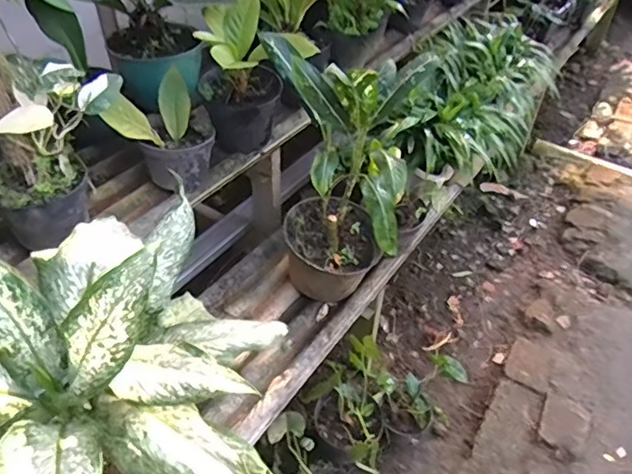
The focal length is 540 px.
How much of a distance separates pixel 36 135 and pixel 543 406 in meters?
1.544

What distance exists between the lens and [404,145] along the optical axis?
1493 millimetres

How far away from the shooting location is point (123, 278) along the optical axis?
55.3 centimetres

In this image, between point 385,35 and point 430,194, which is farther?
point 385,35

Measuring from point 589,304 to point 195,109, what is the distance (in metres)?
1.614

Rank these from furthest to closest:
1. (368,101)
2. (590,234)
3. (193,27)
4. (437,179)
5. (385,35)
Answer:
(590,234) > (385,35) > (437,179) > (193,27) > (368,101)

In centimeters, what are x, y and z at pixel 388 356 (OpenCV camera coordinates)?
(24.7, 40.9, 184.2)

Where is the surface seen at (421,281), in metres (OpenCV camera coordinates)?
(0.414, 0.174, 2.118)

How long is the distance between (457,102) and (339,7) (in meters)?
0.457

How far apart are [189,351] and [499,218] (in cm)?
207.7

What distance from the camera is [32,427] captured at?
60.9cm

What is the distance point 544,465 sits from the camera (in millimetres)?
1537

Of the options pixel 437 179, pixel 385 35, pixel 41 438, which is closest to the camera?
pixel 41 438

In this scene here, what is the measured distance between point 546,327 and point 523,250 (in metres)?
0.422

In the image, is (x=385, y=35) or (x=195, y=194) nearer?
(x=195, y=194)

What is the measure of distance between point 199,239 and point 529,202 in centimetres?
165.8

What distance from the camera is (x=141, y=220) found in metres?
1.144

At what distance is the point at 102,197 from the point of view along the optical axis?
3.937 feet

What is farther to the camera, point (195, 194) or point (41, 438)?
point (195, 194)

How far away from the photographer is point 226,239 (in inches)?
64.12

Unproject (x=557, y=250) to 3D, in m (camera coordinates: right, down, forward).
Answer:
(1.004, 0.058, 2.251)

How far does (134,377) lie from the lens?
0.594 metres

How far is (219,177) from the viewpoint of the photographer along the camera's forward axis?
1283 mm
